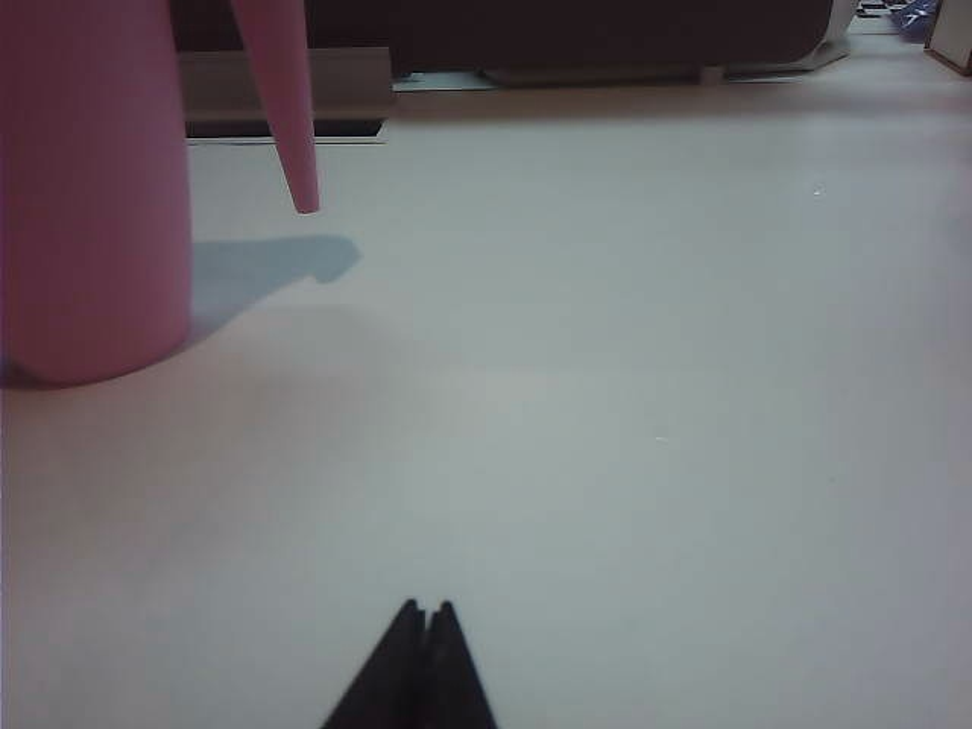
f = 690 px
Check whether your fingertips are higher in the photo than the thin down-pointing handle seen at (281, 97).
no
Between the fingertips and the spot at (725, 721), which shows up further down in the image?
the spot at (725, 721)
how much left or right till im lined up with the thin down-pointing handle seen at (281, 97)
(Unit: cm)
9.2 cm to the left
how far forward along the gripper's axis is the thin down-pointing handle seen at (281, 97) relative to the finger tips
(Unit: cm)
26.4 cm
